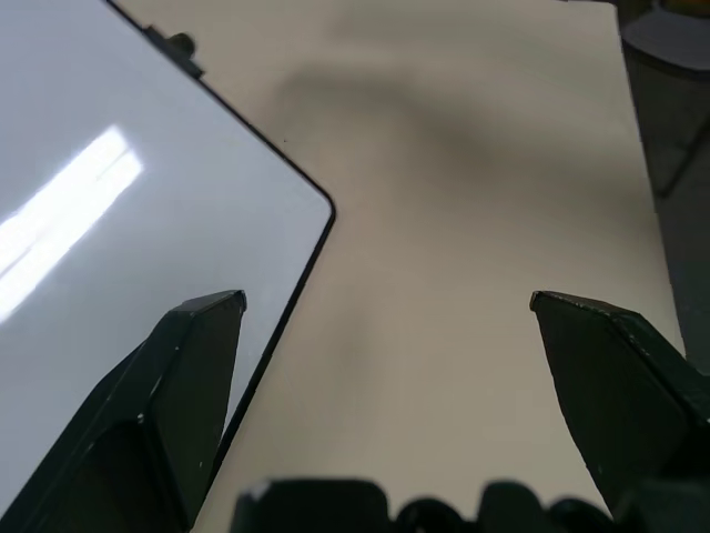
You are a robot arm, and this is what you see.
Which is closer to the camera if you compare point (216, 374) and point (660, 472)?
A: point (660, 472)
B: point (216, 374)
A
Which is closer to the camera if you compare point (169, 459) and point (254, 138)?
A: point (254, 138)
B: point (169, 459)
B
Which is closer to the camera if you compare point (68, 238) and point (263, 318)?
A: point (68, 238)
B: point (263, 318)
A
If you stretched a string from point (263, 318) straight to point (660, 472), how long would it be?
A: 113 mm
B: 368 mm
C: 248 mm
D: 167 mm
D
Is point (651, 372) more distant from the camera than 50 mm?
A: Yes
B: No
A
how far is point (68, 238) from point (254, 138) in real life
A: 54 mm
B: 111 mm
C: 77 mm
B
